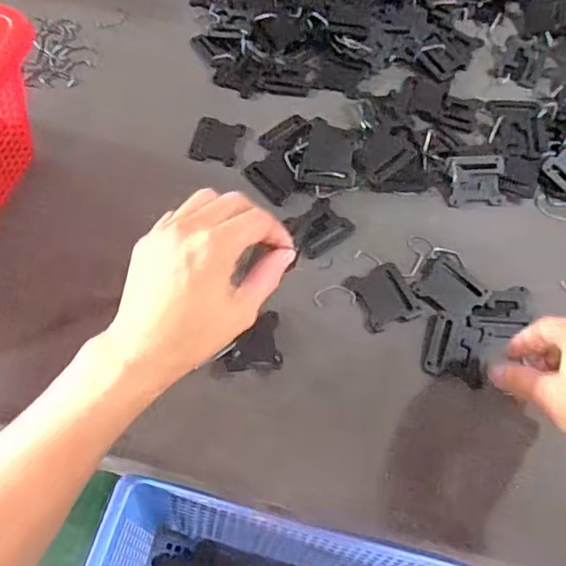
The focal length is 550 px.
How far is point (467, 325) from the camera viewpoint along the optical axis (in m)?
0.432

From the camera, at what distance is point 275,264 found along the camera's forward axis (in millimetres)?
326

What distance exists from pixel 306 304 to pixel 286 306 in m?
0.016

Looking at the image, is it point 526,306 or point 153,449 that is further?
point 526,306

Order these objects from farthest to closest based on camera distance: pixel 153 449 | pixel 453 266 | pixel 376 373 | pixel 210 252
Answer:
1. pixel 453 266
2. pixel 376 373
3. pixel 153 449
4. pixel 210 252

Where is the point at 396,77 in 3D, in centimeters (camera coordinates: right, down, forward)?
(11.2, -20.6, 55.7)

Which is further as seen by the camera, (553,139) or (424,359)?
(553,139)

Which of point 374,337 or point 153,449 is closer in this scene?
point 153,449

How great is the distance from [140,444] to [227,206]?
0.173m

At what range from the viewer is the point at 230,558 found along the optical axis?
1.493 feet

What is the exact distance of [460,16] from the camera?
605mm

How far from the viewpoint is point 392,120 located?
1.728ft

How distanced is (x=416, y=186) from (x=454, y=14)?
238 millimetres

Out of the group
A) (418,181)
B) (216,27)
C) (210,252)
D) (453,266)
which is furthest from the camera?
(216,27)

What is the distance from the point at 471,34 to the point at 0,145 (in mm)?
489

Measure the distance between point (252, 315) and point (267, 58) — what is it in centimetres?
35.7

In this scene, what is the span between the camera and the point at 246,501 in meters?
0.373

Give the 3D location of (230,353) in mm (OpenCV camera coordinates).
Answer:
(-39, 52, 399)

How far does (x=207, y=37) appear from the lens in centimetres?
57.4

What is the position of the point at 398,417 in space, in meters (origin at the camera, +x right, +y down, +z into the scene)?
(0.082, 0.097, 0.399)

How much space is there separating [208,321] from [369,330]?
0.568 feet

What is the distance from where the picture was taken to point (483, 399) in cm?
40.8

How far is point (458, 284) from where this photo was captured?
1.464ft
